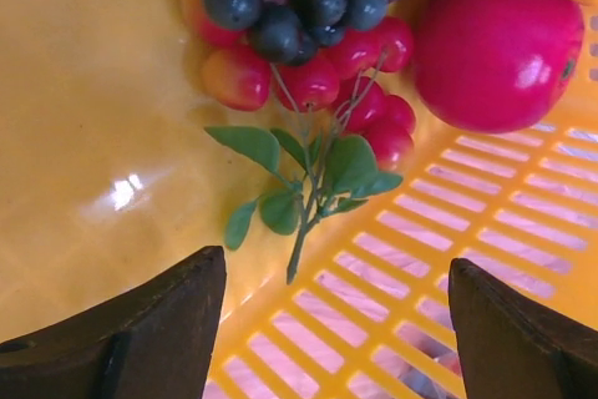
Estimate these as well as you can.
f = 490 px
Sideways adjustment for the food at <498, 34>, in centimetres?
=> Roughly 6.6 centimetres to the right for the food at <498, 34>.
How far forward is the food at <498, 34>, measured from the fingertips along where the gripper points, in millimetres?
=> Estimated 103 millimetres.
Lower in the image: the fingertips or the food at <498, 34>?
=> The fingertips are lower in the image.
